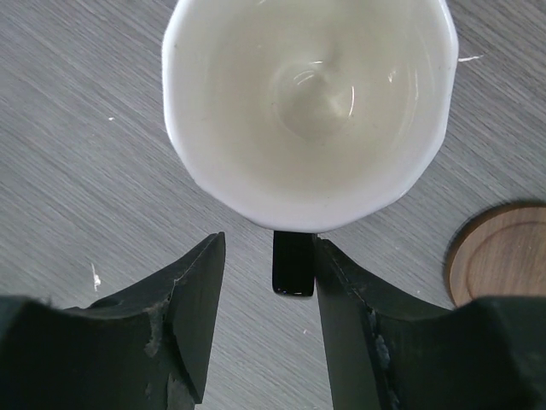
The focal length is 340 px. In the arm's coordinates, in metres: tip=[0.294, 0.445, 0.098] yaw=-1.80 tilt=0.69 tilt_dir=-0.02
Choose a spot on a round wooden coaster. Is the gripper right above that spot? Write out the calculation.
Round wooden coaster: at (497, 256)
Where the gripper would land: (289, 208)
Error right in the picture ≈ 0.132 m
Error up in the picture ≈ -0.026 m
Picture right, in the arm's axes = (cos(yaw), sin(yaw)) = (cos(-1.80), sin(-1.80)) = (-0.227, -0.974)
Picture up, in the arm's axes = (-sin(yaw), cos(yaw)) = (0.974, -0.227)
Move = error right * picture right + error up * picture up = 0.132 * (-0.227, -0.974) + (-0.026) * (0.974, -0.227) = (-0.055, -0.123) m
Goal = tip + move = (0.294, 0.445) + (-0.055, -0.123) = (0.239, 0.322) m
Distance to move = sqrt((-0.055)^2 + (-0.123)^2) = 0.135 m
Lined up (within 0.02 m)? 0.135 >= 0.02, so no
